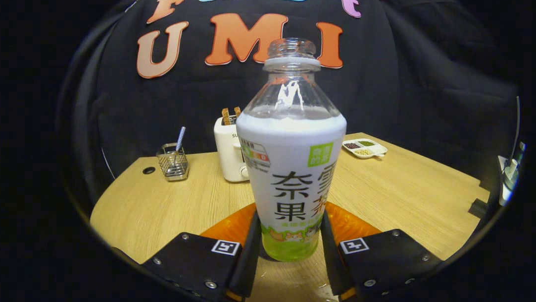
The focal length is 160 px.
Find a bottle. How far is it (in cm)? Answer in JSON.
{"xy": [290, 167], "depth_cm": 7.2}
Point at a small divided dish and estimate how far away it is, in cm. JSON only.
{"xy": [365, 148], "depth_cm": 55.2}
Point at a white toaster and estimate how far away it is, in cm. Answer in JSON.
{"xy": [229, 154], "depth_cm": 34.6}
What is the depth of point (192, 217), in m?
0.237
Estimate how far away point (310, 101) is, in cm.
7.4
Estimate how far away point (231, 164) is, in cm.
35.3
